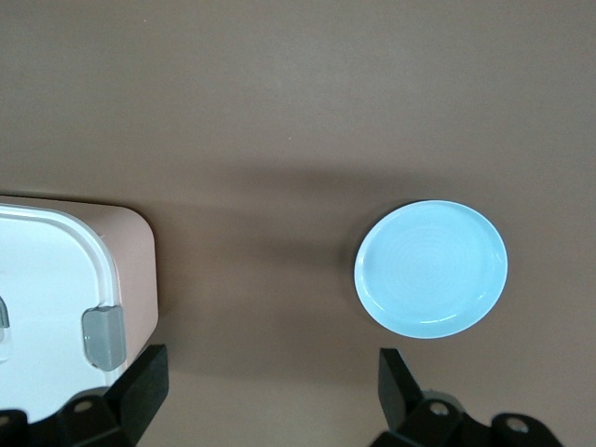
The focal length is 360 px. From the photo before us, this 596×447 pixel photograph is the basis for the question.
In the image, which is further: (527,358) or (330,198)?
(527,358)

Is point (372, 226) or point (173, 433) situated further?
point (173, 433)

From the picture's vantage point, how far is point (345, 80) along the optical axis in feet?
1.339

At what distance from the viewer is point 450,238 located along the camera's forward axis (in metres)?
0.443

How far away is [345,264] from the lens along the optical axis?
0.469 m

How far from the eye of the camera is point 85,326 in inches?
13.30

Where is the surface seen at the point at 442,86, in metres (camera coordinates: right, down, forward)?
(0.160, -0.156, 0.401)

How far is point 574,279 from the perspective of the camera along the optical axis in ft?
1.475

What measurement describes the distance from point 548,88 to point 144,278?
1.679ft

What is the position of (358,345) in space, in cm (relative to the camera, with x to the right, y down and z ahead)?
(8.2, 16.8, 50.0)

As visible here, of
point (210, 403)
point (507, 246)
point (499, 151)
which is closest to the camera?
point (499, 151)

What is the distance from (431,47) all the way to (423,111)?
6.8 centimetres

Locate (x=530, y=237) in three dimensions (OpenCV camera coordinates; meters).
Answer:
(0.283, 0.016, 0.440)

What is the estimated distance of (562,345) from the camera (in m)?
0.475

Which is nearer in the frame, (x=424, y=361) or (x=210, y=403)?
(x=424, y=361)

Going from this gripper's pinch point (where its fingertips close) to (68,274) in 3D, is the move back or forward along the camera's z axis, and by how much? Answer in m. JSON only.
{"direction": "forward", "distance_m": 0.164}

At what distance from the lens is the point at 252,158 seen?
1.445 feet

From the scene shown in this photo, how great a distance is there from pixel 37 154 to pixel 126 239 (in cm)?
19.5

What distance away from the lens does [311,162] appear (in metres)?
0.436

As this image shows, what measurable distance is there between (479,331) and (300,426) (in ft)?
0.978

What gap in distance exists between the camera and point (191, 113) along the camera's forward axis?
432 mm

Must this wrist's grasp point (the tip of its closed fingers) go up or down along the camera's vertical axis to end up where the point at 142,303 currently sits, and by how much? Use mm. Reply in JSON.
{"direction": "down", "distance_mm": 34}

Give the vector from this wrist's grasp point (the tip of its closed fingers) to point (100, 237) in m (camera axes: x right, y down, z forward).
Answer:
(-0.177, -0.048, 0.172)

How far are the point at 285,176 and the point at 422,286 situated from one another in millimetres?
224

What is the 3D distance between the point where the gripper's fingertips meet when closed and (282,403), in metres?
0.427

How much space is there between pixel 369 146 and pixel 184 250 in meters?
0.274

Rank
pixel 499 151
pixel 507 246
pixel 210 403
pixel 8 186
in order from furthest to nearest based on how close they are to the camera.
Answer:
pixel 210 403 → pixel 8 186 → pixel 507 246 → pixel 499 151
